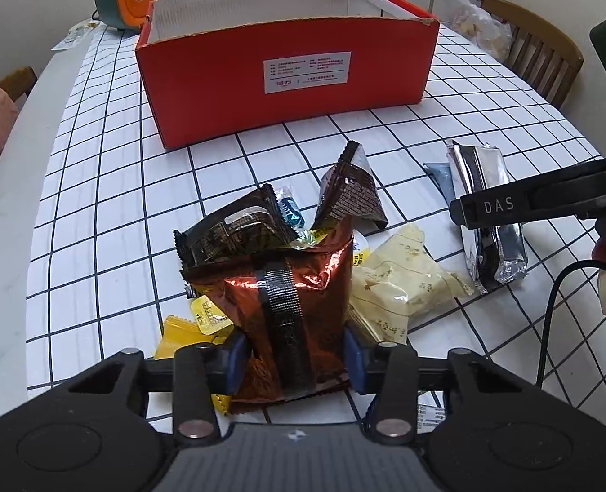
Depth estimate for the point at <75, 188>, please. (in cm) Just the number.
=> 27.1
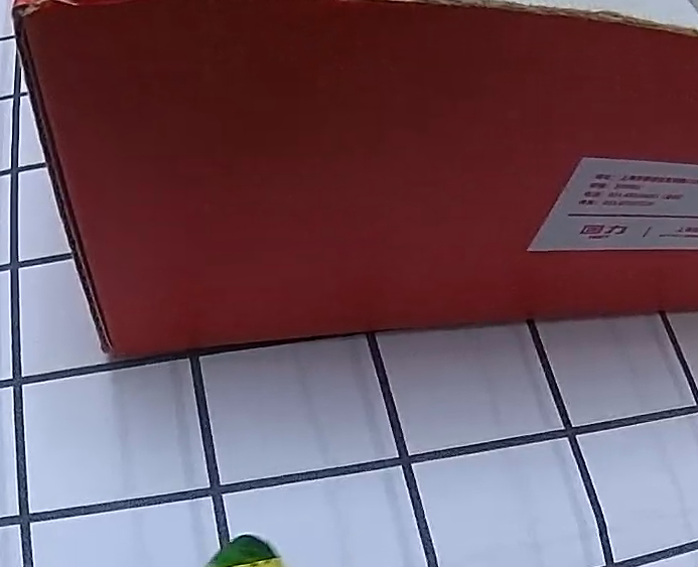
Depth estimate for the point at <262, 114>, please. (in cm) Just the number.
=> 12.5
